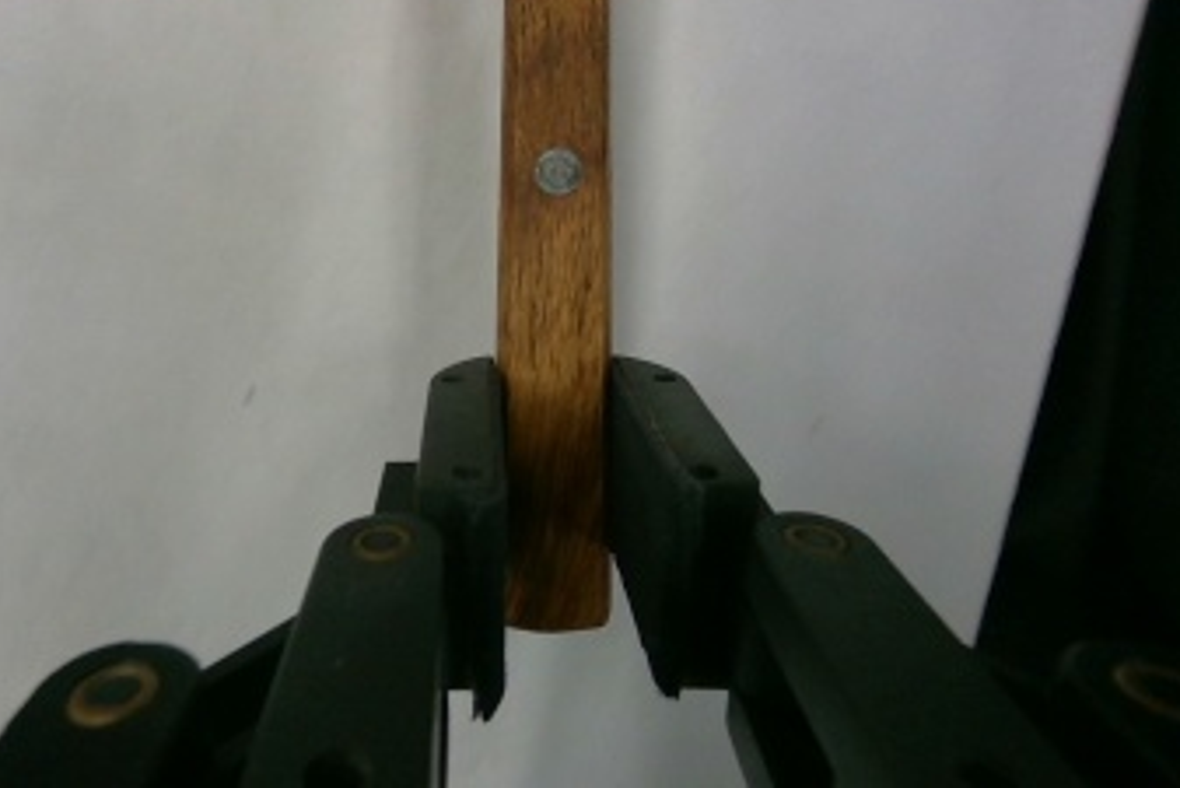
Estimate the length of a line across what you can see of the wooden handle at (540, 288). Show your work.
Real size ≈ 1.2 cm
Endpoints: (498, 288), (607, 288)
Size in pixels = 607 - 498 = 109 px
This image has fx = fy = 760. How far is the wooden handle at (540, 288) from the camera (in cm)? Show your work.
Depth = focal length × real size / size in pixels = 760 × 1.2 / 109 = 8.4 cm
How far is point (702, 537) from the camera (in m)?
0.069
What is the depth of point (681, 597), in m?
0.071
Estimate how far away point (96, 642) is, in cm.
13.3
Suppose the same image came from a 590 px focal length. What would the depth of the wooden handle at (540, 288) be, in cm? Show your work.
Depth = focal length × real size / size in pixels = 590 × 1.2 / 109 = 6.5 cm
